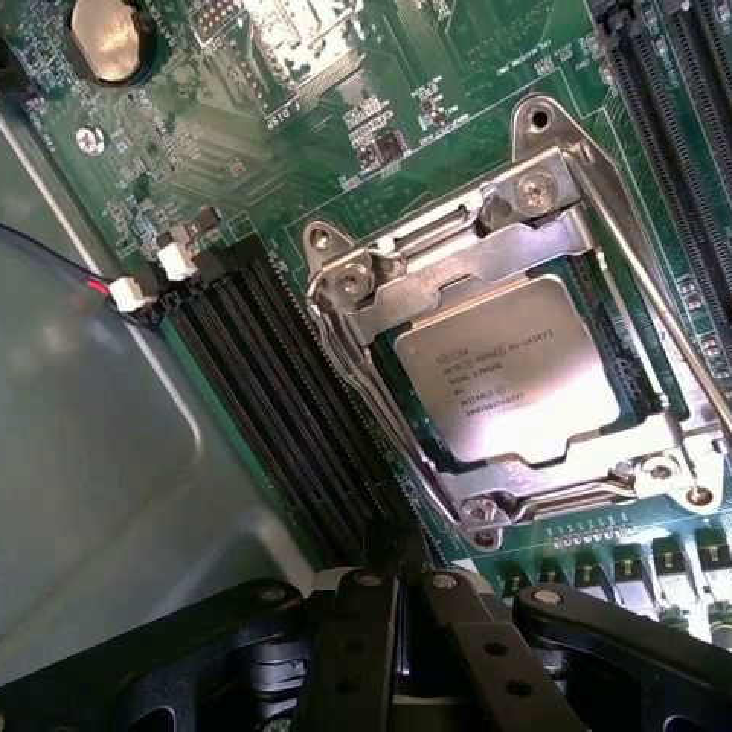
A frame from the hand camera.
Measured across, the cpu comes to 1.7 inches.
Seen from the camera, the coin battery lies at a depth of 5.6 inches.
